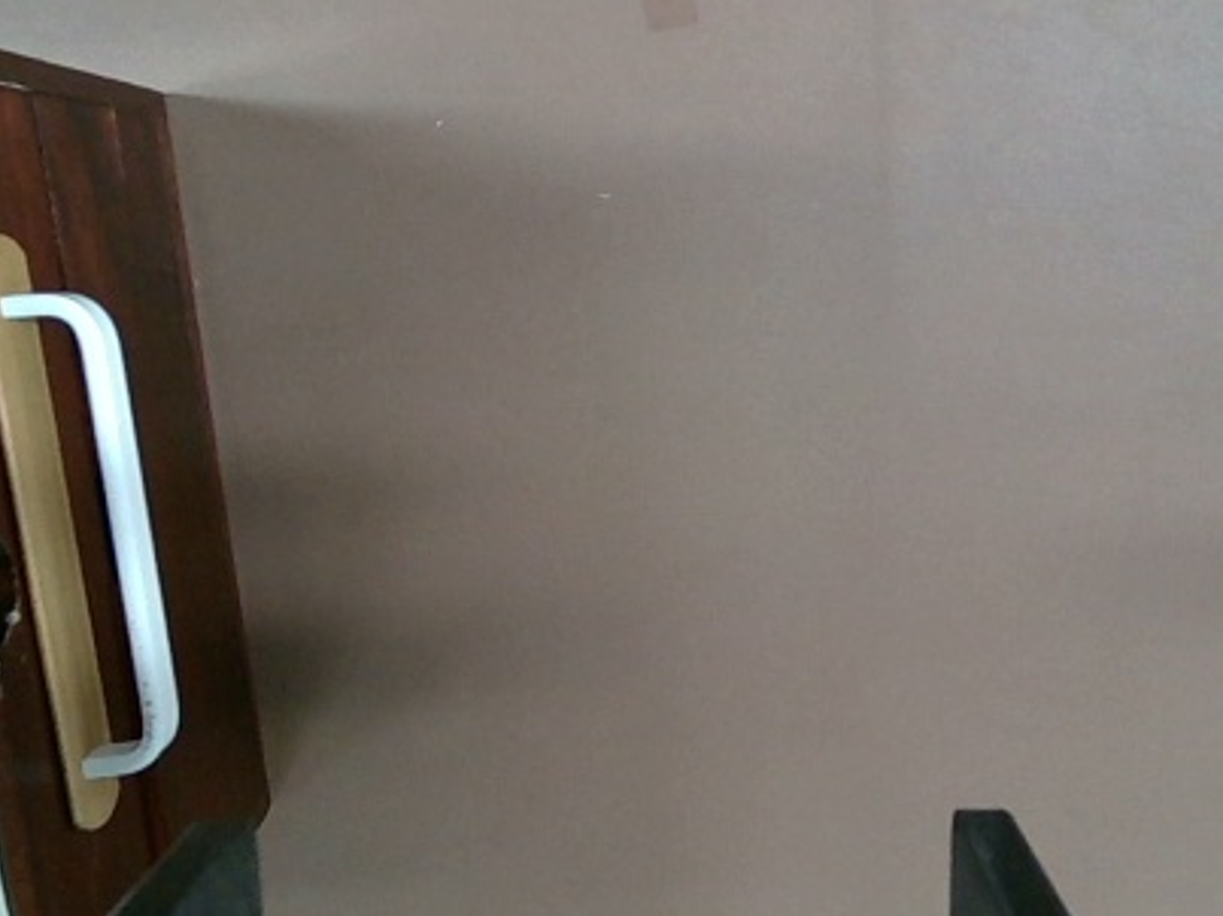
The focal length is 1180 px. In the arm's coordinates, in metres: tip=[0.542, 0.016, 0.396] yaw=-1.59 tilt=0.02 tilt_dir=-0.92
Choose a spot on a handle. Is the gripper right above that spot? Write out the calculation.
Handle: pixel (135, 538)
Going straight down, the gripper lands at: (643, 383)
Gap right in the image ≈ -0.172 m
Gap up in the image ≈ -0.030 m
Image right, in the arm's axes = (cos(yaw), sin(yaw)) = (cos(-1.59), sin(-1.59)) = (-0.019, -1.000)
Image up, in the arm's axes = (-sin(yaw), cos(yaw)) = (1.000, -0.019)
Move = gap right × image right + gap up × image up = -0.172 × (-0.019, -1.000) + (-0.030) × (1.000, -0.019) = (-0.027, 0.173) m
Goal = tip + move = (0.542, 0.016) + (-0.027, 0.173) = (0.515, 0.189) m
Length of the move = √((-0.027)² + 0.173²) = 0.175 m
Lined up (within 0.02 m)? 0.175 ≥ 0.02, so no
